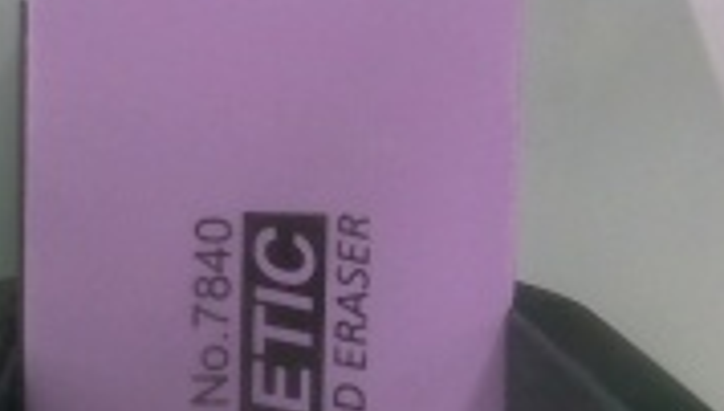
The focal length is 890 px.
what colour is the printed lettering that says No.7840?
The No.7840 lettering is dark, close to black.
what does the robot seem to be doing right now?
It looks like the gripper is holding or about to grasp the object right in front of the camera.
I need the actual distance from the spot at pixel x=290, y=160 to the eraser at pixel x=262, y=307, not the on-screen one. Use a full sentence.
The direct distance between the spot at pixel x=290, y=160 and the eraser at pixel x=262, y=307 works out to 14 millimetres.
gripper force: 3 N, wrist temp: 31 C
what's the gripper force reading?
The gripper force reads 3 N.
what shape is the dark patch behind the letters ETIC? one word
Rectangle
